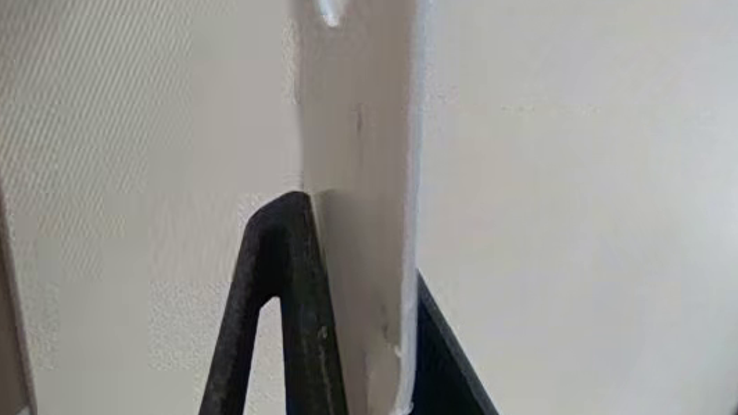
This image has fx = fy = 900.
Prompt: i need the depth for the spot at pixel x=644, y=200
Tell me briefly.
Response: 21.4 in, roughly.

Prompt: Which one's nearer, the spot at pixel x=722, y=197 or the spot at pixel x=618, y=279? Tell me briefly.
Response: The spot at pixel x=618, y=279, it seems.

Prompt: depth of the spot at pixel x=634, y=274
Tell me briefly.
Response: Approximately 23.1 in.

